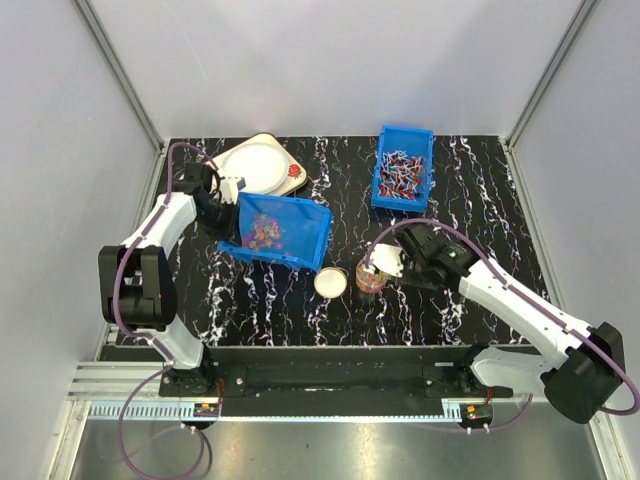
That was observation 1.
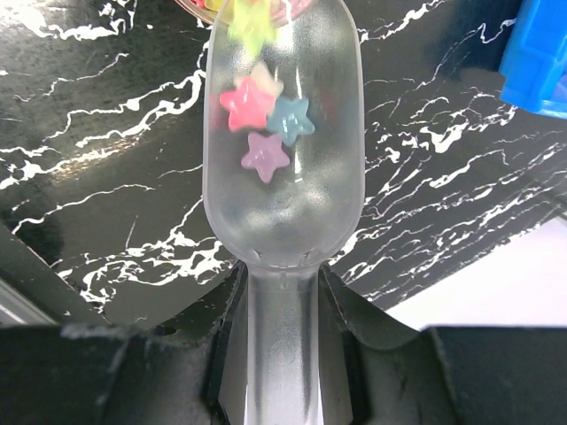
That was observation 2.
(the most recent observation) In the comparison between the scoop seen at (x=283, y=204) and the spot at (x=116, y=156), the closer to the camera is the scoop seen at (x=283, y=204).
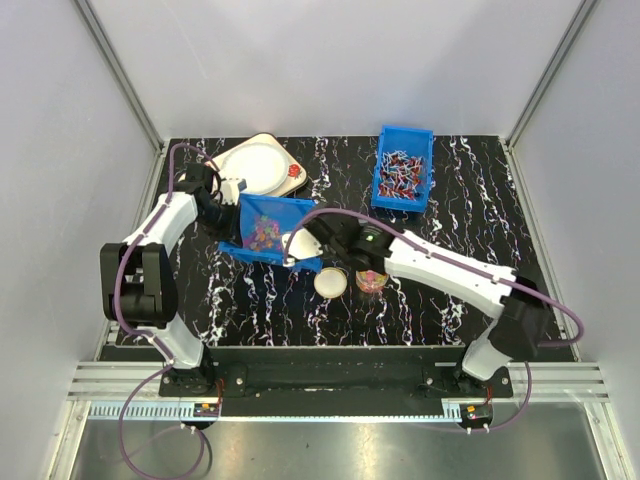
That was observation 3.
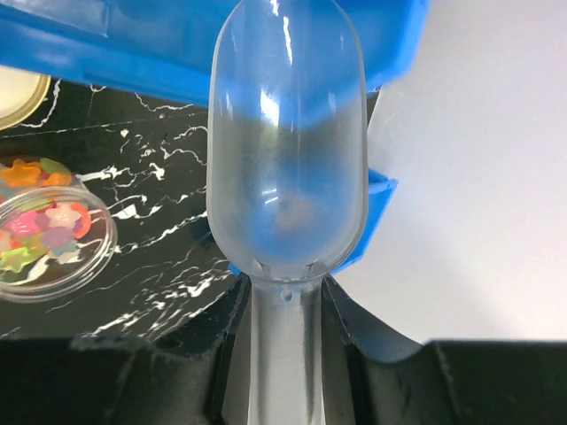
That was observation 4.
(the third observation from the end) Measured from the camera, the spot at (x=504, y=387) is 3.0 cm away.
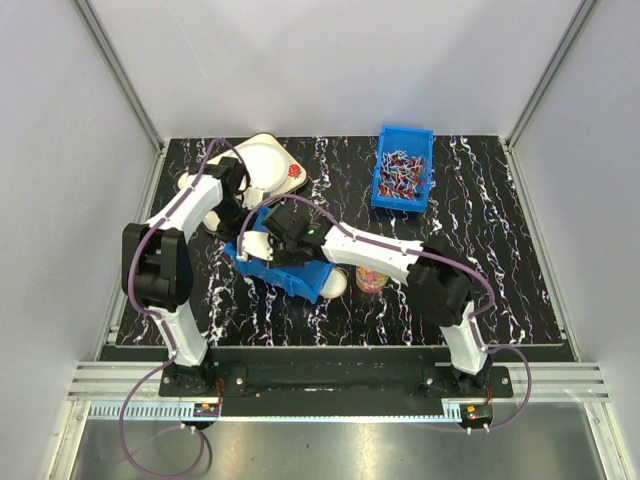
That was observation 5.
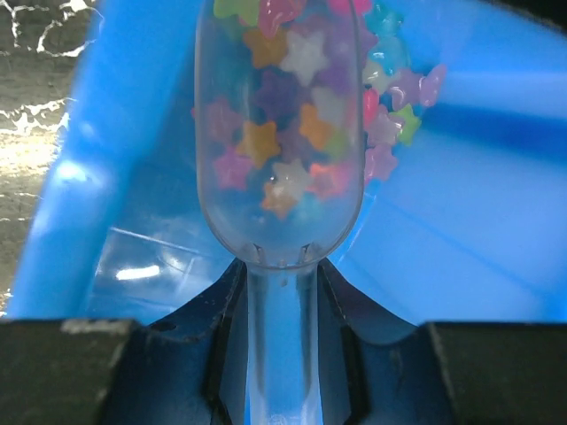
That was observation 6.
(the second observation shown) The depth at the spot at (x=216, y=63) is 12.7 cm.
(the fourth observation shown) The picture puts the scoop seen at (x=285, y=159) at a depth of 12.7 cm.
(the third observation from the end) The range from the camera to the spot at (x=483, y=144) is 51.0 cm.
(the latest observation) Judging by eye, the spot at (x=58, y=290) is 19.2 cm from the camera.
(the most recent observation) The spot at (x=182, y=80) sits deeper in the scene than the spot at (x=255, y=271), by 5.1 cm.
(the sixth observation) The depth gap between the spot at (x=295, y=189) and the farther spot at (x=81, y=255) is 6.5 cm.
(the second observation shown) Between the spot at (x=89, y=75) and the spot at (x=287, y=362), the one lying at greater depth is the spot at (x=89, y=75).
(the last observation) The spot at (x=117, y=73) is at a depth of 16.6 cm.
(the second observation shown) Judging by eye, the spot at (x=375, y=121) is 28.2 cm from the camera.
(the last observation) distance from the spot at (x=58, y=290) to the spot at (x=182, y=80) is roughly 13.5 cm
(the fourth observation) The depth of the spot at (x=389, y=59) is 15.4 cm.
